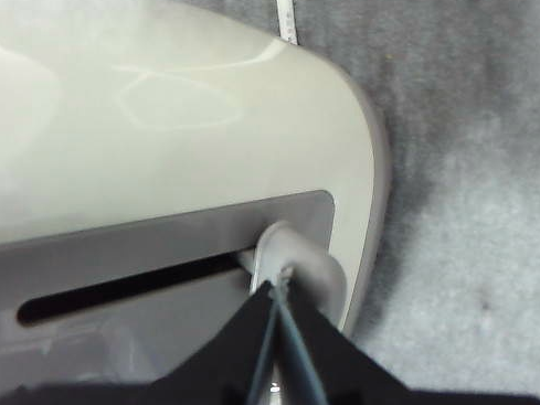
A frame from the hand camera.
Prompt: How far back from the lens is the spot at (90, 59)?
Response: about 14.5 centimetres

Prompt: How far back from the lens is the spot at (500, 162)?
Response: about 15.4 centimetres

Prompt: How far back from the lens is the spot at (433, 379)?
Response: about 18.9 centimetres

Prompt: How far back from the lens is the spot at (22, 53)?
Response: about 13.9 centimetres

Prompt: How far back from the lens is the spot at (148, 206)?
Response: about 12.6 centimetres

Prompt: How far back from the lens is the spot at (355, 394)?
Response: about 6.5 centimetres

